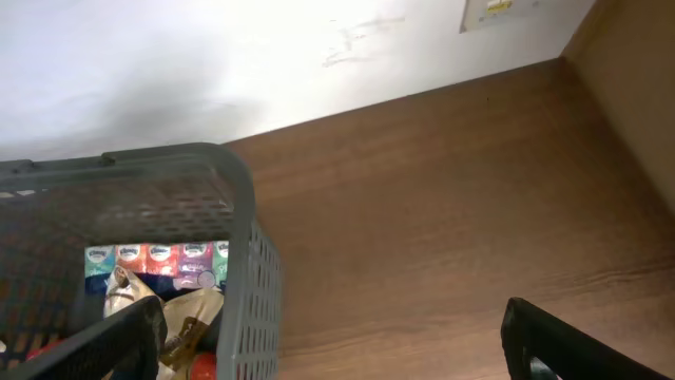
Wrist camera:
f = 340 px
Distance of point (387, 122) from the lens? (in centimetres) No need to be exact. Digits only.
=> 66
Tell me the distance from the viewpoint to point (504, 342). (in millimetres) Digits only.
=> 94
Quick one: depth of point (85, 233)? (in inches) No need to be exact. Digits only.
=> 21
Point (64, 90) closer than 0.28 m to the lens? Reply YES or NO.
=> NO
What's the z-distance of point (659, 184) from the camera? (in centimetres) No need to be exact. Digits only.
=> 54
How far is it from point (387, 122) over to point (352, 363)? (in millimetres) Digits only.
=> 425
